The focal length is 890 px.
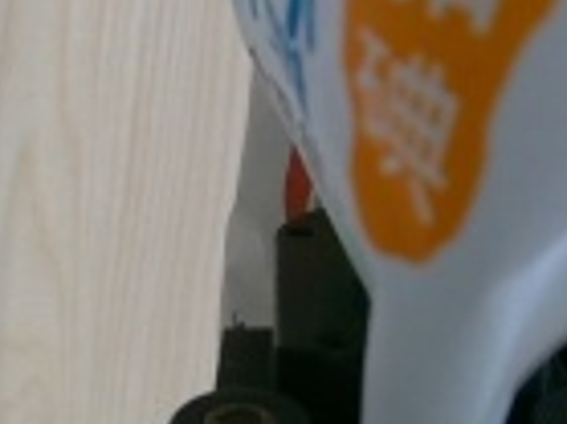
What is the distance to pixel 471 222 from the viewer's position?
2.38 inches

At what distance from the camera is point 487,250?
6.1 cm

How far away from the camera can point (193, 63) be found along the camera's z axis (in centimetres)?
32.3

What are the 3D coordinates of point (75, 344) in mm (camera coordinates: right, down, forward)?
(-69, 44, 295)

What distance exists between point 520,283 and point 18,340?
0.764ft

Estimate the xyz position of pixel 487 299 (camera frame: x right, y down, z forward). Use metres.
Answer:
(0.014, 0.006, 0.062)

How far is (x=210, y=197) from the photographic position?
353 millimetres

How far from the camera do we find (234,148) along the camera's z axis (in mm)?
361

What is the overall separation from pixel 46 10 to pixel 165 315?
13.4 centimetres

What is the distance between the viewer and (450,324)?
0.065 meters

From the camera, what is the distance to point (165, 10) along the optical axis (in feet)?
0.985

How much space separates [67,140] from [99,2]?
0.142 ft

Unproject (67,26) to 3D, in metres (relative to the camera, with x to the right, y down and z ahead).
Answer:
(-0.063, -0.054, 0.261)

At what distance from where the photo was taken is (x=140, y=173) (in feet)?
1.012

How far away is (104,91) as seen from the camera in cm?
28.2
